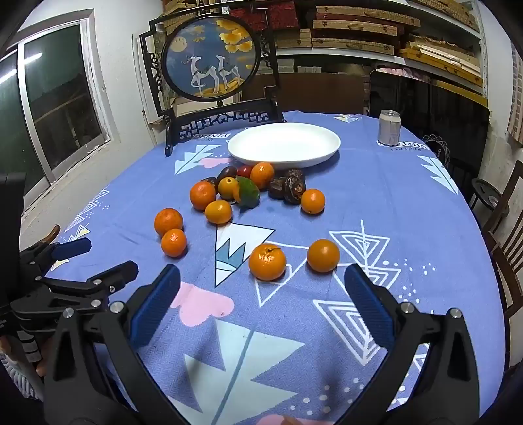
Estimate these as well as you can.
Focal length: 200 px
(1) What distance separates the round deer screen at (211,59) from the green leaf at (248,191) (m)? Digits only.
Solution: 0.480
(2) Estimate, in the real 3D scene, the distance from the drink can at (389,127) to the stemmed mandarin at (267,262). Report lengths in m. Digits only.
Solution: 0.471
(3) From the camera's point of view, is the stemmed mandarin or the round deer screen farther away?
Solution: round deer screen
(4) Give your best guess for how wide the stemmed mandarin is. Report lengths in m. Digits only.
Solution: 0.039
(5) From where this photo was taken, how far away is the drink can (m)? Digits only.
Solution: 0.416
